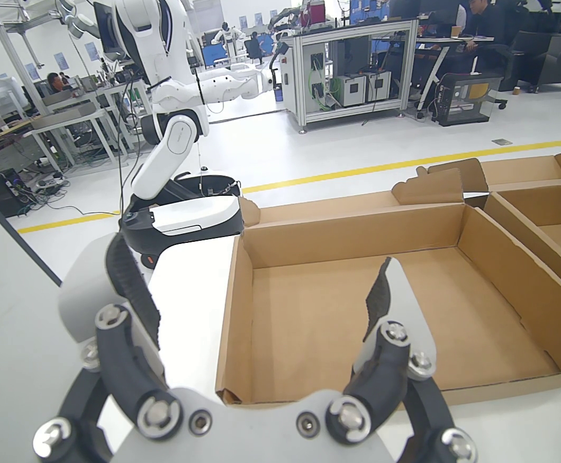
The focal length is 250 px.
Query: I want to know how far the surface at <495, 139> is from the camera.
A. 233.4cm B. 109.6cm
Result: A
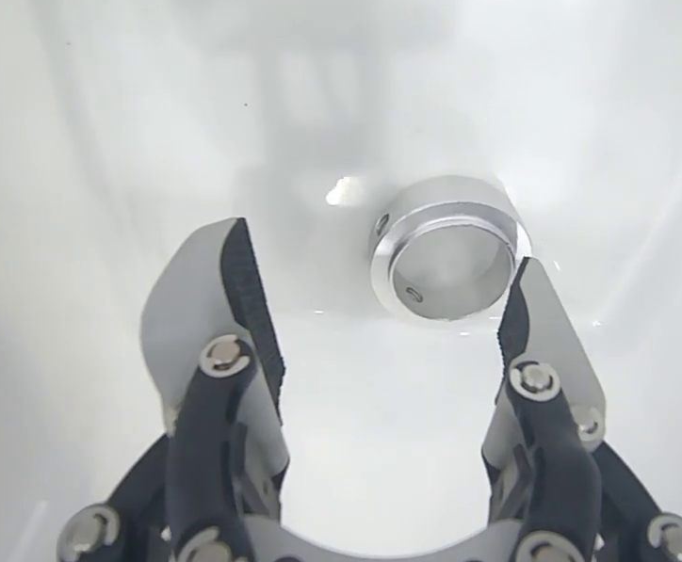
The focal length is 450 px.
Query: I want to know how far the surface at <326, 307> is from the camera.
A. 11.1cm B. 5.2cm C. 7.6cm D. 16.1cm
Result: D
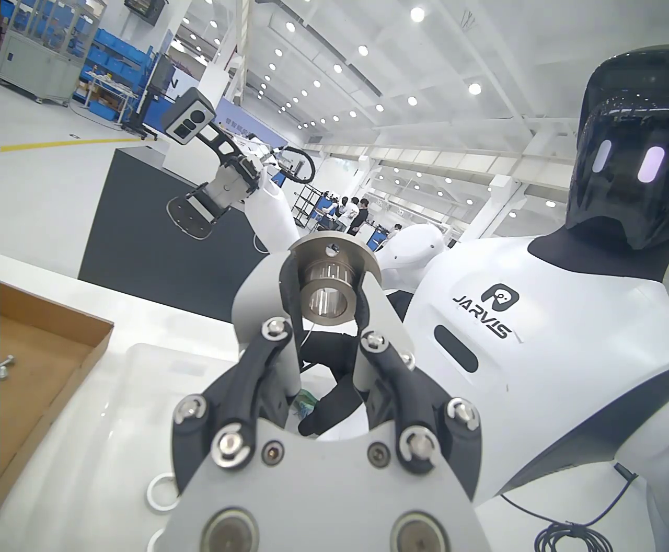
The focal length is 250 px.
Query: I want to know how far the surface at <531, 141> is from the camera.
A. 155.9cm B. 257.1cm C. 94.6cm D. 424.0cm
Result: D
